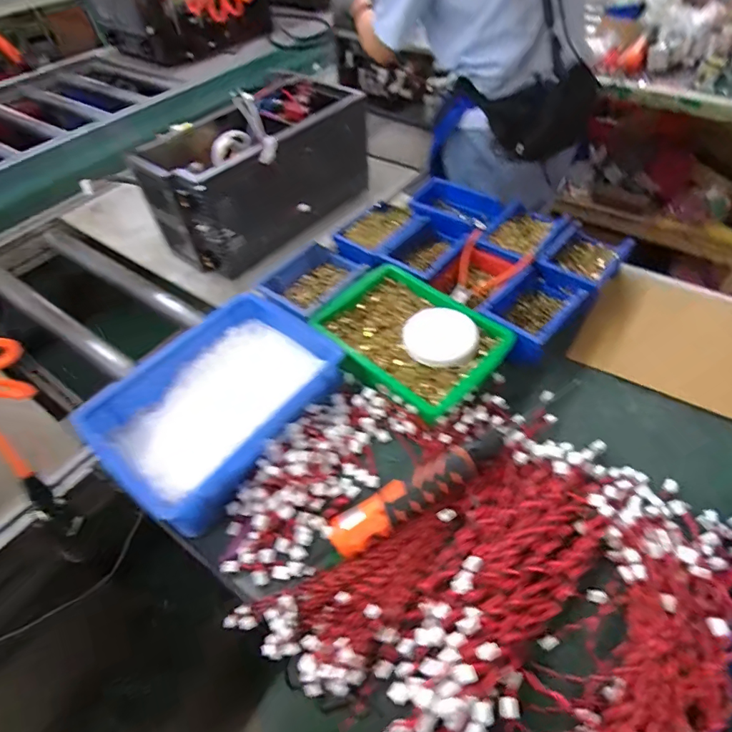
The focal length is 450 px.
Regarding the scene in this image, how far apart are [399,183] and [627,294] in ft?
1.912

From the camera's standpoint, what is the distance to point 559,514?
498 millimetres

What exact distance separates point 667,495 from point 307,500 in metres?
0.423

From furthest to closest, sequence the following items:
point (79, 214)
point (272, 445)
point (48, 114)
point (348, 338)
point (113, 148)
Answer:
point (48, 114) > point (113, 148) > point (79, 214) > point (348, 338) > point (272, 445)

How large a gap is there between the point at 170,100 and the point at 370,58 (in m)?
0.701

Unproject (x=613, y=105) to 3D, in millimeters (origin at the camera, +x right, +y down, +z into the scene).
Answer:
(952, -1002, 1711)

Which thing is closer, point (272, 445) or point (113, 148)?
point (272, 445)

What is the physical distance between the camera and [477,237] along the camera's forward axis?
742mm

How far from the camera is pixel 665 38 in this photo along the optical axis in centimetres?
135.5

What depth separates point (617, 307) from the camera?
0.677 m

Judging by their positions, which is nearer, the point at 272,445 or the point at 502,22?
the point at 272,445

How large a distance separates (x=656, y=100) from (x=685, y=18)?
38.1 cm

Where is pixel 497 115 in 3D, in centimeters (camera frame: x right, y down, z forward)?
(29.0, -55.4, 98.4)

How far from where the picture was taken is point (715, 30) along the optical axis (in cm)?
138.4

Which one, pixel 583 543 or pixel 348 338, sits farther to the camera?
pixel 348 338

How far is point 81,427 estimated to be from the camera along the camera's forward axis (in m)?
0.546

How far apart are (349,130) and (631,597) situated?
0.946 metres

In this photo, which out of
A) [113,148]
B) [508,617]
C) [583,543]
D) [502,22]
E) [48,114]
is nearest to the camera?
[508,617]

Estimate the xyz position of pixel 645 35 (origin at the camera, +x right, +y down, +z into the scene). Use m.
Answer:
(0.850, -1.007, 1.356)

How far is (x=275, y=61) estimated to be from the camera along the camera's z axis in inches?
59.33

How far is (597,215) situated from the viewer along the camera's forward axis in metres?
1.651

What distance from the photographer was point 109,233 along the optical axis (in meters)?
0.951

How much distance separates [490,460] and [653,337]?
1.182ft
